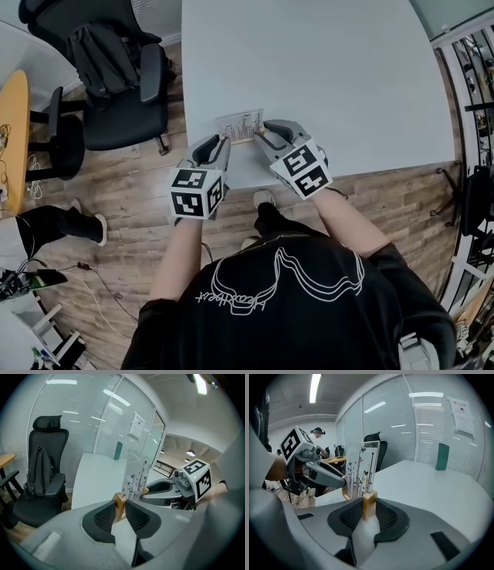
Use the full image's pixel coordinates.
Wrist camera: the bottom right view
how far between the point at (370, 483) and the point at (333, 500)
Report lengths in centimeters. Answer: approximately 18.4 centimetres
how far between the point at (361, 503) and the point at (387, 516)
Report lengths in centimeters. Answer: approximately 5.5 centimetres
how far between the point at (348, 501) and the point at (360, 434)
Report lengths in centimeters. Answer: approximately 155.8 centimetres
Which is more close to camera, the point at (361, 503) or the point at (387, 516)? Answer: the point at (387, 516)
